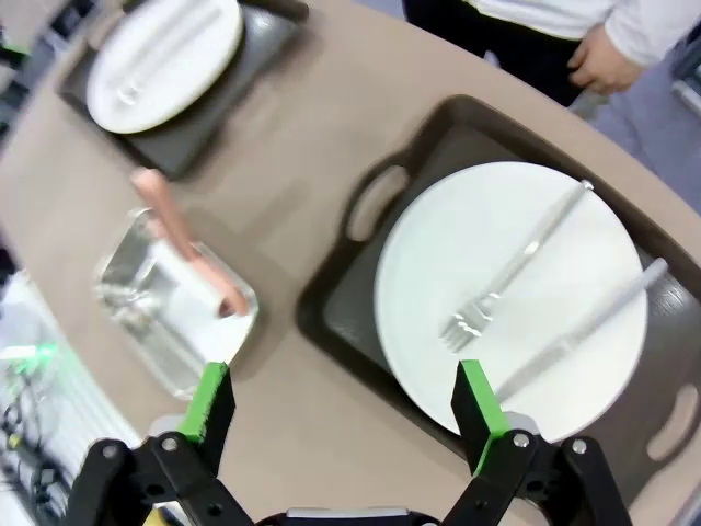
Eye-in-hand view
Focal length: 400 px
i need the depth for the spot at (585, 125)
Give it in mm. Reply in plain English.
The distance between the lens and the spot at (585, 125) is 360 mm.
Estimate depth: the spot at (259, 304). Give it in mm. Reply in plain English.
The z-distance from the camera to the spot at (259, 304) is 394 mm.
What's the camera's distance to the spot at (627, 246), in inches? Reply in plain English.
From where the picture was taken, the spot at (627, 246) is about 12.8 in away.
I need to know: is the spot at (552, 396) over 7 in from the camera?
yep
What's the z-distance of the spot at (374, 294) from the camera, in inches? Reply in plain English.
From the lens, the spot at (374, 294) is about 14.7 in away.
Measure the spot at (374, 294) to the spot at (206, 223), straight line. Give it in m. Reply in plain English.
Taking depth into account, the spot at (374, 294) and the spot at (206, 223) are 0.202 m apart.
